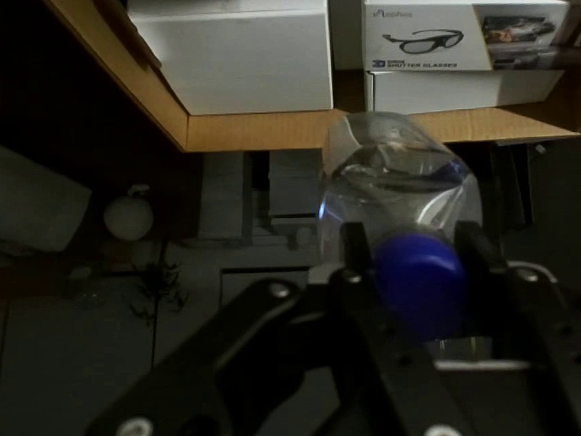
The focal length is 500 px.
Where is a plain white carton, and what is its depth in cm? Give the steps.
Position in the image: (238, 43)
Opposite edges: (146, 41), (327, 33)
Size in the image = sqrt((327 - 146)^2 + (41 - 33)^2) = 181 px
Physical size: about 13.7 cm
Distance = focal length * physical size / size in the image = 500 * 13.7 / 181 = 37.8 cm
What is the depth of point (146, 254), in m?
3.38
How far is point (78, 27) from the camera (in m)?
0.31
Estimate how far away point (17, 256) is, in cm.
351.2
